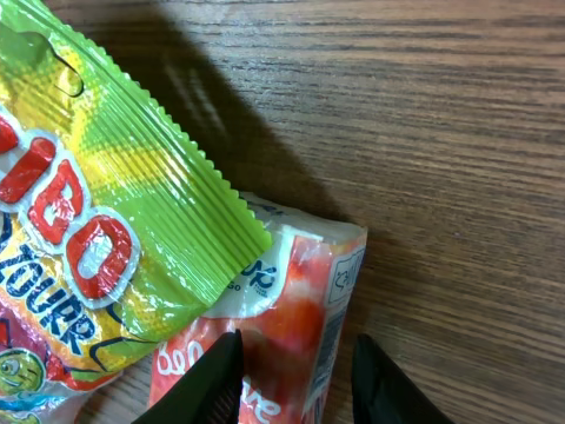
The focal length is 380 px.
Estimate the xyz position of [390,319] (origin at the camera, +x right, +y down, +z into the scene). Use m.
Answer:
(0.030, 0.030, 0.105)

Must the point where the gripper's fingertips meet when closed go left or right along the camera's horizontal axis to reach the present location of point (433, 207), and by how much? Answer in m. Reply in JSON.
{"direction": "right", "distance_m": 0.035}

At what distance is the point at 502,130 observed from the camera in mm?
85

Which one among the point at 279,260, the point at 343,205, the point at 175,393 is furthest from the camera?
the point at 343,205

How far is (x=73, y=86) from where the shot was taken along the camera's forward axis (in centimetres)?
9.4

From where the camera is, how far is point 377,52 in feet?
0.311

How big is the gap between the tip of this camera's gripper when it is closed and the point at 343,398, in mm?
34

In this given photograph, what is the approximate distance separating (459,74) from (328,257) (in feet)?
0.173

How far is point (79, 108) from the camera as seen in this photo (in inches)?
3.70

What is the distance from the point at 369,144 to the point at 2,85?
3.64 inches

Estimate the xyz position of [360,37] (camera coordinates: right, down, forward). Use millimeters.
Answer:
(20, -44, 96)

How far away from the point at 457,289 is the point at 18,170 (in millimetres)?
117

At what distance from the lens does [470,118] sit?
8.8cm

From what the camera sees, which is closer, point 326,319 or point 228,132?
point 326,319

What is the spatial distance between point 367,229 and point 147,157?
0.059m

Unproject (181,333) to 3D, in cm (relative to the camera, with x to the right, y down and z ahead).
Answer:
(-2.6, 3.2, 10.0)

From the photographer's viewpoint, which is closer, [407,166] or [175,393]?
[175,393]

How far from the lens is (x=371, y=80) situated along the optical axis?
9.7 centimetres

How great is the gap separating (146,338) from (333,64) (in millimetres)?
86

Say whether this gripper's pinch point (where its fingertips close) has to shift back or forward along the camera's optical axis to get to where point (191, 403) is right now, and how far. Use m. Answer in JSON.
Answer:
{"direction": "back", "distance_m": 0.034}

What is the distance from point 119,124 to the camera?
0.299ft

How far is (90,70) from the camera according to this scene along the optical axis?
0.304ft

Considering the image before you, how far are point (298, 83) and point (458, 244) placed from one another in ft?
0.197

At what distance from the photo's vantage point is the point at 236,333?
9.0cm

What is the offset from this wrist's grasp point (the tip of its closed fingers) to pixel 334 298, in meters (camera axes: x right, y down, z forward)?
(0.009, -0.015, -0.007)

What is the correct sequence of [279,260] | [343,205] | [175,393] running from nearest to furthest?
1. [175,393]
2. [279,260]
3. [343,205]
